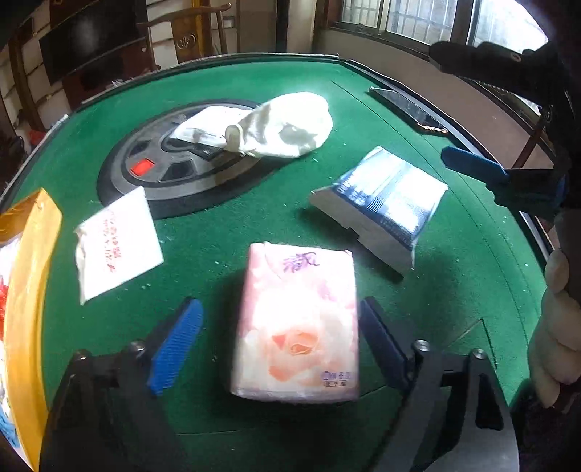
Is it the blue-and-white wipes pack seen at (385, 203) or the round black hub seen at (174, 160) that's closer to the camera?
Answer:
blue-and-white wipes pack
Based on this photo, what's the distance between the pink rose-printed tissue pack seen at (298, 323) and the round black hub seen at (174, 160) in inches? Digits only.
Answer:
7.3
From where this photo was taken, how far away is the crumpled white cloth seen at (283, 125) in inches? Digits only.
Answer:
6.4
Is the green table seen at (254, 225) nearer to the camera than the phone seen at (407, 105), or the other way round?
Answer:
green table
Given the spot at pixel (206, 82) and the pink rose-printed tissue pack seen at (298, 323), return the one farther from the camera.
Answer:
spot at pixel (206, 82)
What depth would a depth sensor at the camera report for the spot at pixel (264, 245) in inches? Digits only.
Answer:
4.4
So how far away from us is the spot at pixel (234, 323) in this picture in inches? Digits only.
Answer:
4.5
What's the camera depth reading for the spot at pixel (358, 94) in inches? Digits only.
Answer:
12.7
